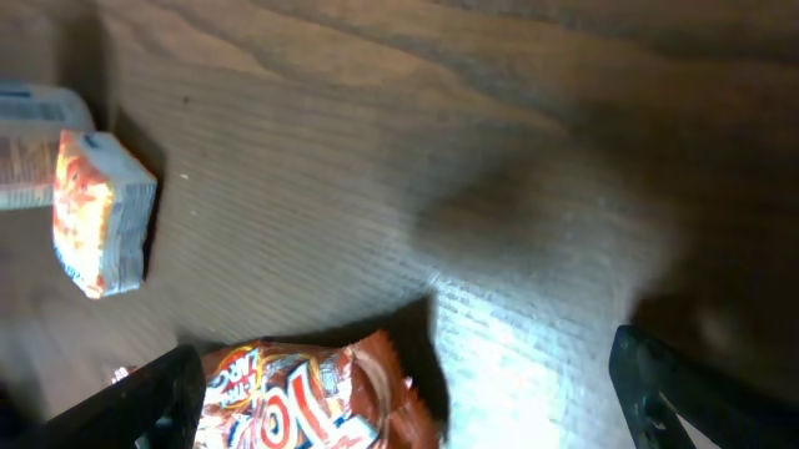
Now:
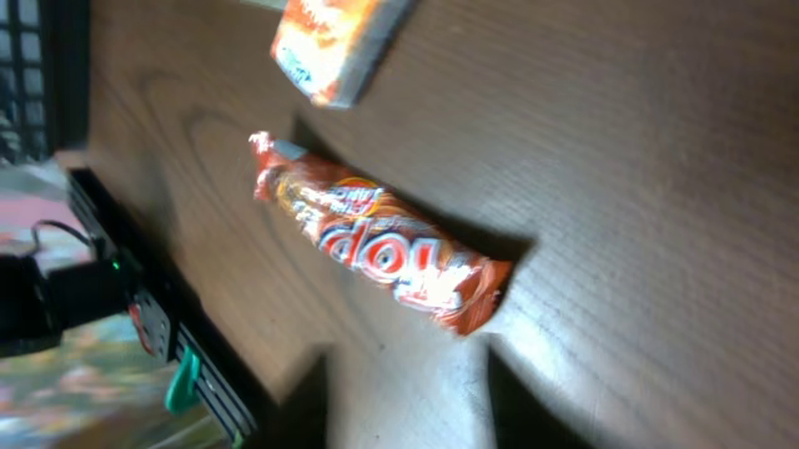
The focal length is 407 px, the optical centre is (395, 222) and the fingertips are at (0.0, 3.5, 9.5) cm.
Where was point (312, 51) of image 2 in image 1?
[72, 251]
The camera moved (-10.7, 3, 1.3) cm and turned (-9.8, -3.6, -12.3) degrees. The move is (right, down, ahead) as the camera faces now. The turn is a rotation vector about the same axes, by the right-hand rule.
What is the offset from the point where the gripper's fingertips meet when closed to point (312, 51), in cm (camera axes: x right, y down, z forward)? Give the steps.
Match in image 1: (72, 251)
Lens distortion: small
With the camera's turn undone = (72, 251) rotated by (9.8, 3.6, 12.3) degrees = (115, 117)
Disparity in x = 115 - 312 = -197 px
Pixels from centre = 115 - 395 = -280 px
Depth = (focal length × move right - pixels from centre × move ahead) / disparity = (407 × (-10.7) - (-280) × 1.3) / (-197) = (-4354.9 - (-364)) / (-197) = -3990.9 / (-197) = 20.3 cm
Right of the camera = (x - centre x) × depth / focal length = (312 - 395) × 20.3 / 407 = -4.1 cm
Down from the camera = (y - centre y) × depth / focal length = (51 - 222) × 20.3 / 407 = -8.5 cm
From the fingertips = (right, down, depth) - fingertips = (-4.1, -8.5, 20.3) - (0.0, 3.5, 9.5) = (-4.1, -12.0, 10.8) cm
Between the fingers? no
